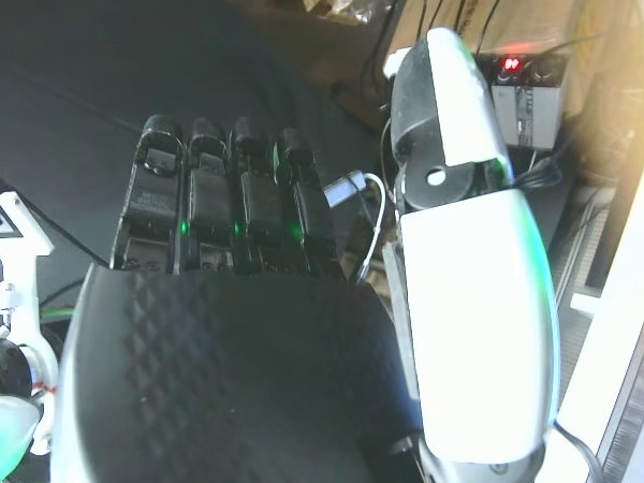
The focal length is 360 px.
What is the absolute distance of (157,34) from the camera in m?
0.609

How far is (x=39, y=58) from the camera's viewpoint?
518 mm

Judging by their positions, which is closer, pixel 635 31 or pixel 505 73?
pixel 505 73

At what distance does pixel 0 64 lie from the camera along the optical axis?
0.491m

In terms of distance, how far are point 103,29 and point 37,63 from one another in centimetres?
11.0

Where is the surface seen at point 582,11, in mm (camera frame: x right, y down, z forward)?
(367, -326, 497)

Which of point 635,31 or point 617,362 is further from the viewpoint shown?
point 635,31

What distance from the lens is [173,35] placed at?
24.62 inches

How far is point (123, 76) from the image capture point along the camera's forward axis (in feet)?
1.932

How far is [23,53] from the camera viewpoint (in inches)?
19.90

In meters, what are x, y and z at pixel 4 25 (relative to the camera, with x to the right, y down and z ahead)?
(-0.428, -0.292, 0.487)

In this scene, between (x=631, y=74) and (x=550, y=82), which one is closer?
(x=550, y=82)

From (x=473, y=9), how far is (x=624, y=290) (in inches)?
20.08

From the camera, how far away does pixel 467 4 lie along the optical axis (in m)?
0.573

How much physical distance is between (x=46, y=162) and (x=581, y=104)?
2.854 feet

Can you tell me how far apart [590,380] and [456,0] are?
666mm

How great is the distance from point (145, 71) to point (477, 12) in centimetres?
53.9

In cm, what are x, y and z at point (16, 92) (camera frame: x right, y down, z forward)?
(-42.9, -20.9, 50.7)

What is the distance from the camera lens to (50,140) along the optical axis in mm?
542

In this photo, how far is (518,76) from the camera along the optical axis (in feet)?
1.722

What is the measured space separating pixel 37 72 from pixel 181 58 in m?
0.217
